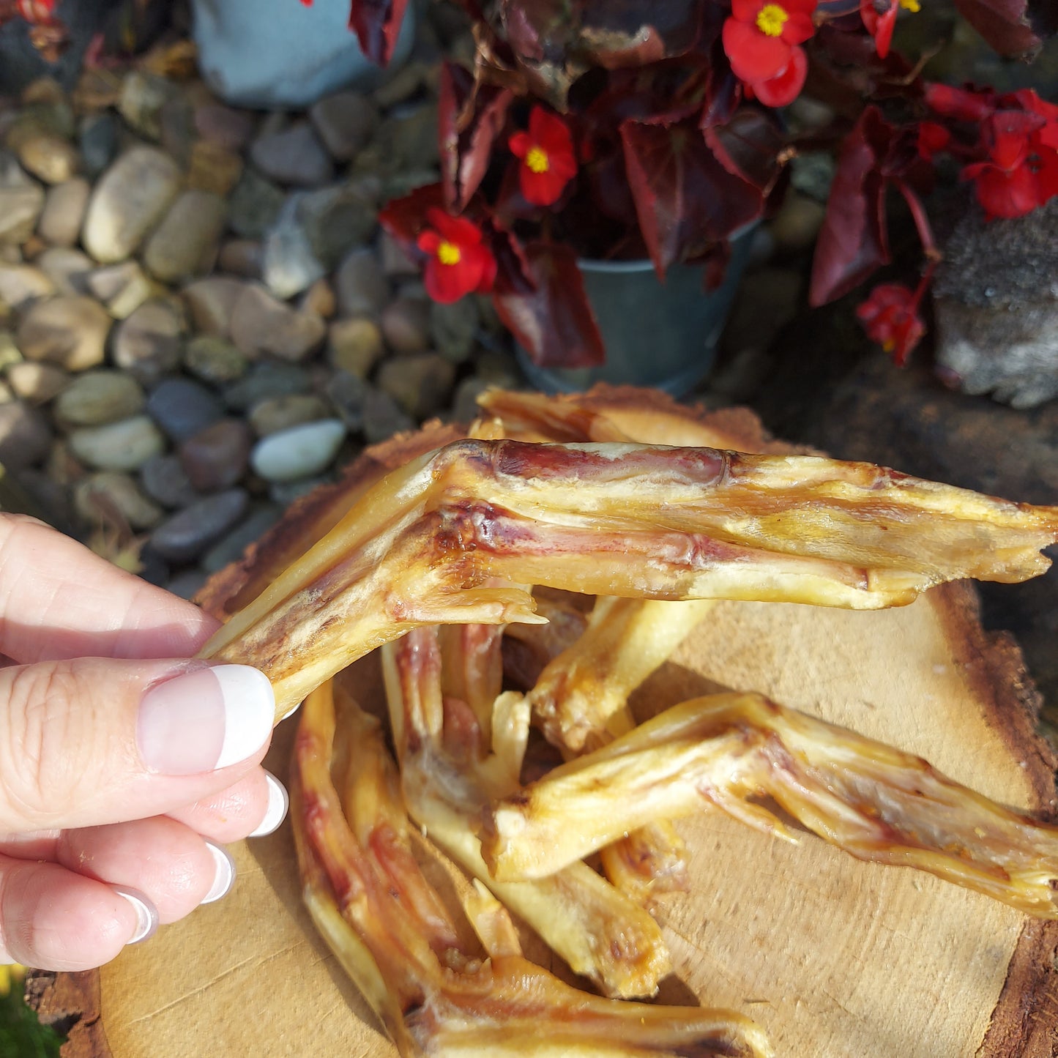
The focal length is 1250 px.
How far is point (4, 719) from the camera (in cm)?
24.8
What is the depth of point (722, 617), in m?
0.339
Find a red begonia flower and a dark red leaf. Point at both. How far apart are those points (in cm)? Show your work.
Red begonia flower: pixel (544, 157), depth ≈ 36.4 cm
Dark red leaf: pixel (853, 213), depth ≈ 37.0 cm
Difference across the image ≈ 9.3 cm
Depth difference = 37.0 − 36.4 = 0.6 cm
Total distance = √(difference across the image² + depth difference²) = √(9.3² + 0.6²) = 9.3 cm
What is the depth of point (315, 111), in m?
0.552
